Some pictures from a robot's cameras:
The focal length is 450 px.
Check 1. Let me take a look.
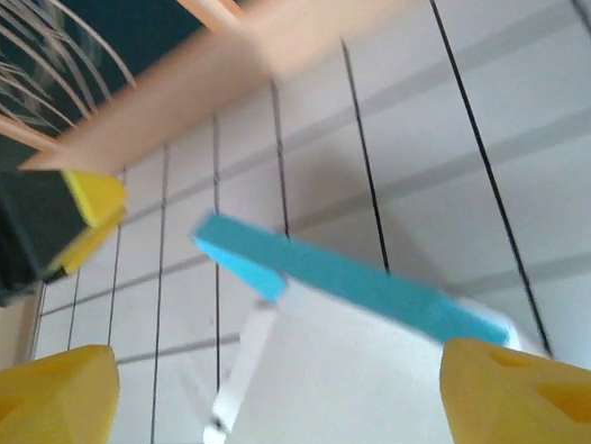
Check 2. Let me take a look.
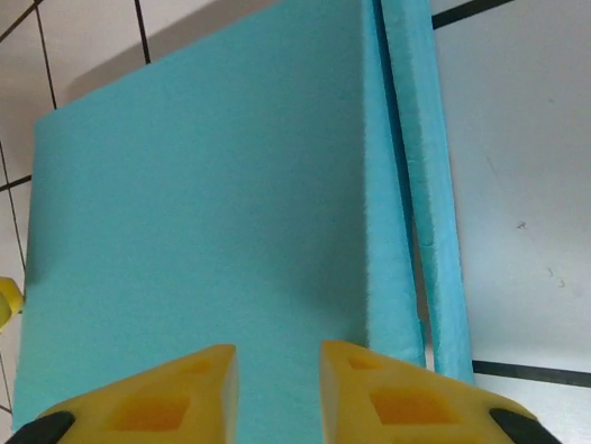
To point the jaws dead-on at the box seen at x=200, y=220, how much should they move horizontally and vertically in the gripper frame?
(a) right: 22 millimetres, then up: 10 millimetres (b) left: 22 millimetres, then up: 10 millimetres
(b)
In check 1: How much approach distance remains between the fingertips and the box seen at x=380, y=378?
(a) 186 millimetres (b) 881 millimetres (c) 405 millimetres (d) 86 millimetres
(a)
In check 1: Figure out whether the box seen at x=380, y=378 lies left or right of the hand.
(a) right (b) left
(a)
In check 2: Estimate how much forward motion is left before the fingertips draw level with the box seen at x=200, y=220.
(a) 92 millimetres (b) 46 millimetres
(b)
